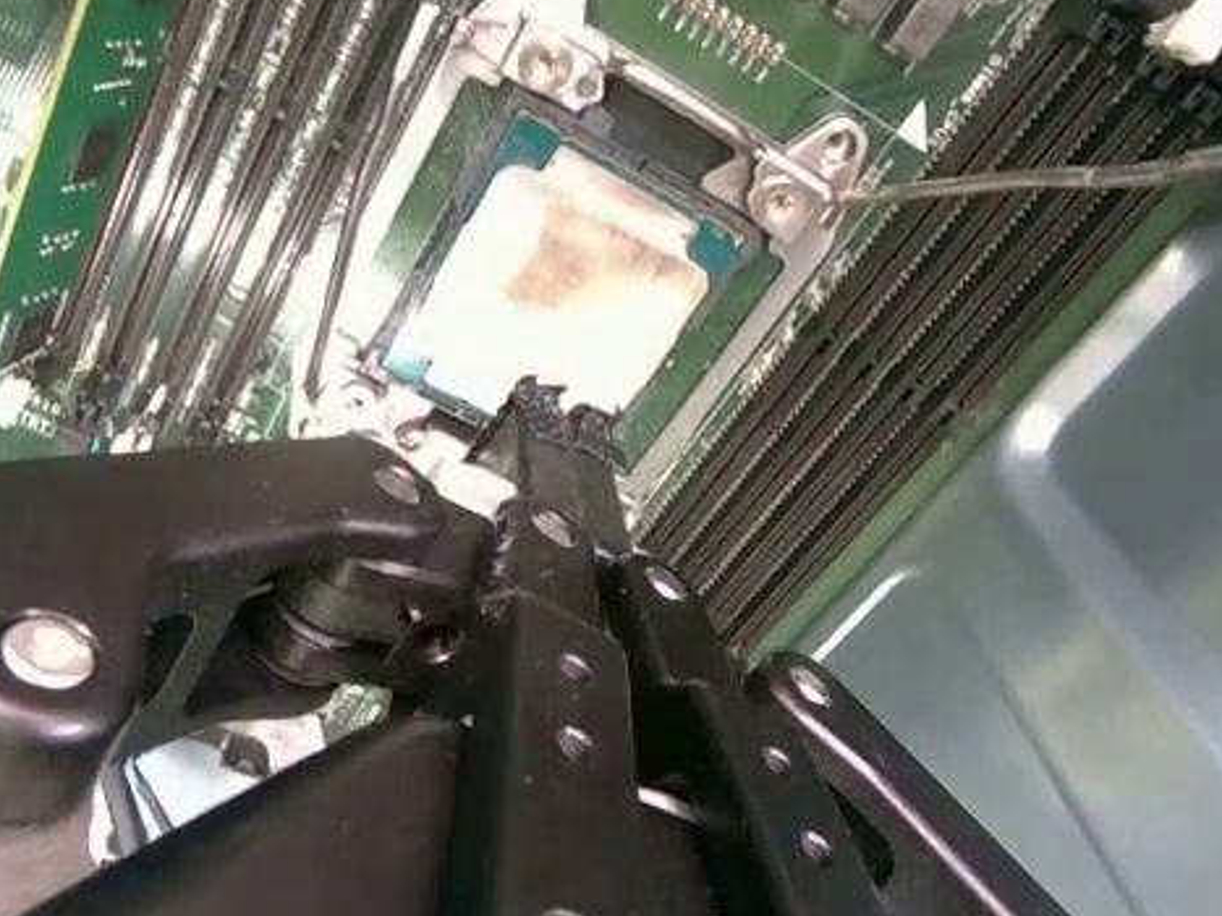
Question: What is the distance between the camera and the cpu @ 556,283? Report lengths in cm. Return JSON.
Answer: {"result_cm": 18.2}

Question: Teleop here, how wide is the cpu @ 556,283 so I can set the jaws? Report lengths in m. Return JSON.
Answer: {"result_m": 0.044}

